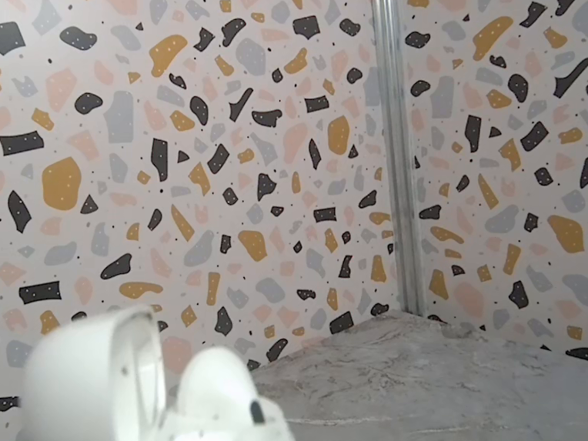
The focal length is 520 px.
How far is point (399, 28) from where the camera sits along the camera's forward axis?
984 mm

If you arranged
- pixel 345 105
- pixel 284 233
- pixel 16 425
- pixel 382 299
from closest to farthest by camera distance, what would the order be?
pixel 16 425 < pixel 284 233 < pixel 345 105 < pixel 382 299

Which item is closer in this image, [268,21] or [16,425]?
[16,425]

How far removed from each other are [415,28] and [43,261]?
73.1 cm

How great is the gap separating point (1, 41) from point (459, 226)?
0.788m

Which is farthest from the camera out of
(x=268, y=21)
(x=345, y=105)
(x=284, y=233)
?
(x=345, y=105)

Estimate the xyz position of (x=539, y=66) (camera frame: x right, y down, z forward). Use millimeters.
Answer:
(360, -216, 837)

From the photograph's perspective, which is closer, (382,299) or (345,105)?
(345,105)

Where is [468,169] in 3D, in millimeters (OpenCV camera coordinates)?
(293, -82, 950)

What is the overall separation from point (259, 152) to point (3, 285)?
0.429 meters

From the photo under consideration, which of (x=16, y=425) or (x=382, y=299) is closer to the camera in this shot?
(x=16, y=425)

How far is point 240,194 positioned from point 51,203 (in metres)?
0.297

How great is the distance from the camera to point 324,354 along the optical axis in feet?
2.856

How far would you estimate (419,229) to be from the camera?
1.050 m

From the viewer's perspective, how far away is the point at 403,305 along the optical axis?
1074mm

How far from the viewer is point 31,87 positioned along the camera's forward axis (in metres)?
0.616

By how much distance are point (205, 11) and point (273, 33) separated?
129 millimetres

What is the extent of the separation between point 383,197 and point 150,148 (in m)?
0.490

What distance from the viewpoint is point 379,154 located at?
102.2 cm

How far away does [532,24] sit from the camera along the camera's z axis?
2.727 ft

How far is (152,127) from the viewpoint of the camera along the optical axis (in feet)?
2.386

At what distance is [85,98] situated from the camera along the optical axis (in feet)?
2.173

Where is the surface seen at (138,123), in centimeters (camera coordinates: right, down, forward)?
(-22.6, -12.8, 71.3)
